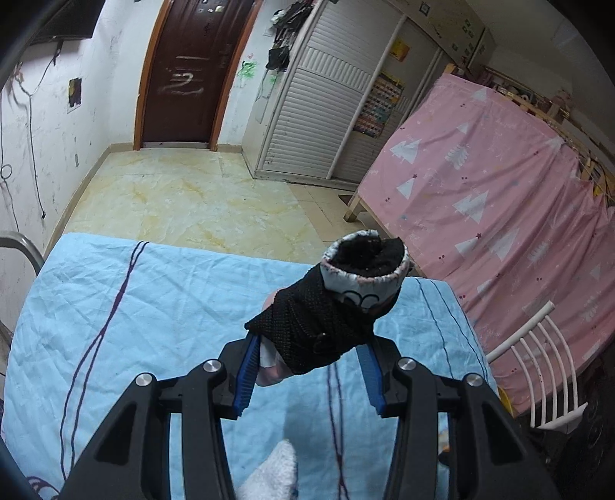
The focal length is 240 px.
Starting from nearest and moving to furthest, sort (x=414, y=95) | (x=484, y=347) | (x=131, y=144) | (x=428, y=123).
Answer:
(x=484, y=347) → (x=428, y=123) → (x=131, y=144) → (x=414, y=95)

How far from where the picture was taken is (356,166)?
232.2 centimetres

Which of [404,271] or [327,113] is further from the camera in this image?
[327,113]

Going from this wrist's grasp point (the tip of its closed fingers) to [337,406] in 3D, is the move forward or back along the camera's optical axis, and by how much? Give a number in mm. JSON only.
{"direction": "forward", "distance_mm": 39}

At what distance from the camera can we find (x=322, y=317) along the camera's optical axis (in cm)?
8.8

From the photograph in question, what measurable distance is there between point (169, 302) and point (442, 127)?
173.5cm

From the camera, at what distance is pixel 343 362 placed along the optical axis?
20.3cm

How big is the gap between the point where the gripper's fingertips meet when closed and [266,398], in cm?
8.0

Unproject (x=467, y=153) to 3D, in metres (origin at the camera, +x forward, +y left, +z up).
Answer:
(1.116, -0.993, 0.677)

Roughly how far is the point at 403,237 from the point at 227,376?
1577 millimetres

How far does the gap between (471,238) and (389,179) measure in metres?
0.723

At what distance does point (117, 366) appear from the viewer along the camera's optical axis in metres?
0.120

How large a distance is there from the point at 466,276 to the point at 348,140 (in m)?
1.630

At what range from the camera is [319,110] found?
1.670 m

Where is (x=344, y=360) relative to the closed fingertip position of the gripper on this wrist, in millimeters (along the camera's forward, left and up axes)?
(74, -34, -57)

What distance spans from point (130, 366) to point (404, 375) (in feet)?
0.591

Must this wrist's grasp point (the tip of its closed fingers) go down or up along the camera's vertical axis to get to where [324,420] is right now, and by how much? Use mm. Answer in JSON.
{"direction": "down", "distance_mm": 91}

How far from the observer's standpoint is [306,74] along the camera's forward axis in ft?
4.510

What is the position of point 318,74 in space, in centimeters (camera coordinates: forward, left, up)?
(140.5, -7.9, 145.1)

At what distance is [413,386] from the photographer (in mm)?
64

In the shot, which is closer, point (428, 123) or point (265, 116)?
point (428, 123)

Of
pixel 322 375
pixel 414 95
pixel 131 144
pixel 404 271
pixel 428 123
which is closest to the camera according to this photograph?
pixel 404 271

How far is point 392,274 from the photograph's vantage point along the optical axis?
8.5 cm

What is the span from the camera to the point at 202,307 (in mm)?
189

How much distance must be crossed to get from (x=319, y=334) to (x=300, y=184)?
2225mm

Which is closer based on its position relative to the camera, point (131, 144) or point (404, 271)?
point (404, 271)

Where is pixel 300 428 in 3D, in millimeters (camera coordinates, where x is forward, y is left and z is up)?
(146, 6, -125)
